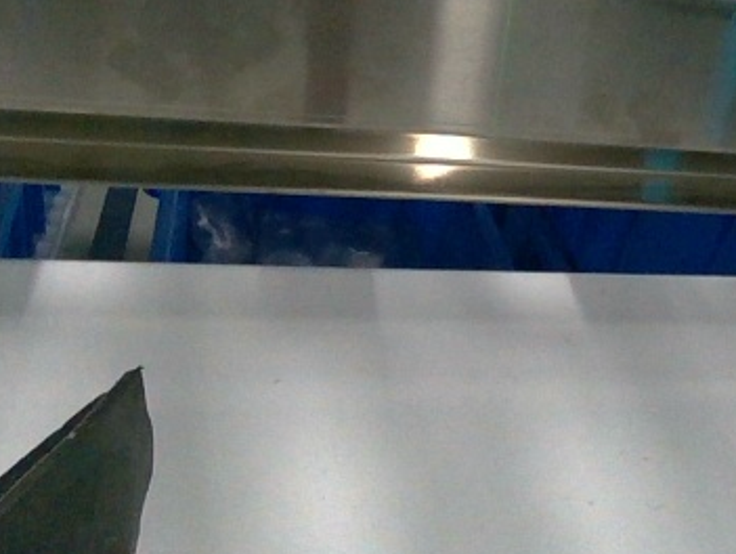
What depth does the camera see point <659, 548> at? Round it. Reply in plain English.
About 13 in from the camera.
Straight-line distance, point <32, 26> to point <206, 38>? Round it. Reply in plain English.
Approximately 2 in.
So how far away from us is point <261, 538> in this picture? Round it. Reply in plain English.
About 13 in from the camera.
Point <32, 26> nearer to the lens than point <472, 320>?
yes
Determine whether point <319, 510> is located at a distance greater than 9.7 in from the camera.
yes
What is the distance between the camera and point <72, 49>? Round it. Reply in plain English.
Depth: 12 in.
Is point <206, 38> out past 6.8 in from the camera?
yes
